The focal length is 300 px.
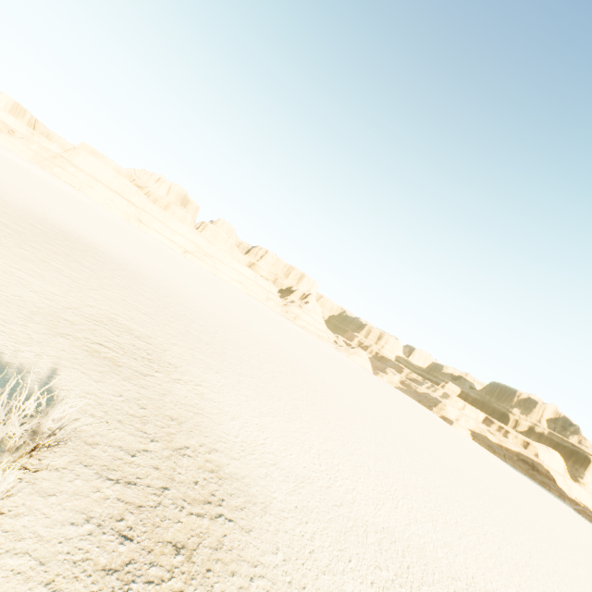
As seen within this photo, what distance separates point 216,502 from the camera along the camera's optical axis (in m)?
6.30

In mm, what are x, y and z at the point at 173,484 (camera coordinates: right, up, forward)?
(-2515, -3863, 6074)

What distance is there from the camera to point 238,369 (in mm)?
16031

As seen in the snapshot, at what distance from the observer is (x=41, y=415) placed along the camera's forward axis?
4.98 meters

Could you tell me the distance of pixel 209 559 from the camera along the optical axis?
5027 millimetres

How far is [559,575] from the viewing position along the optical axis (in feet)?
51.0

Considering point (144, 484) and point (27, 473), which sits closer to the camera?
point (27, 473)

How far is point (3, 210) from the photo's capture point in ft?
59.0

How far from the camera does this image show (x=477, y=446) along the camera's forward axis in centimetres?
6756

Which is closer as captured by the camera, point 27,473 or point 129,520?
point 27,473

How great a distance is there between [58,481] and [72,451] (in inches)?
27.9

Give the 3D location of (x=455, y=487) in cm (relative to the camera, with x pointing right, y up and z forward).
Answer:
(1085, -1305, 2012)

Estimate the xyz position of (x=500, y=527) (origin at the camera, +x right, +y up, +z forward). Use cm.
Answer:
(1216, -1375, 1756)

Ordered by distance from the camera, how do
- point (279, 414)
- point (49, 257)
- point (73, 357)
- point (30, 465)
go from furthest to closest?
point (49, 257), point (279, 414), point (73, 357), point (30, 465)

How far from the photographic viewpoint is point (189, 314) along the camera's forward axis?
2131 centimetres

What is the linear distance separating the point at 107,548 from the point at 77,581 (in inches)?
21.5

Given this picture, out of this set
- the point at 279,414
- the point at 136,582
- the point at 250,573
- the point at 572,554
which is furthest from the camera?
the point at 572,554

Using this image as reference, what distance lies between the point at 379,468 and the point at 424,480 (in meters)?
4.83

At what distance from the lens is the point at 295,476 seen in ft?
30.1

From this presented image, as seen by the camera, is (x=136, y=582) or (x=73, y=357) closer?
(x=136, y=582)

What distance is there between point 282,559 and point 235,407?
5.84 metres

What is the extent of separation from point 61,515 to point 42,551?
0.55m

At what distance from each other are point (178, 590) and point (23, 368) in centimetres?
563
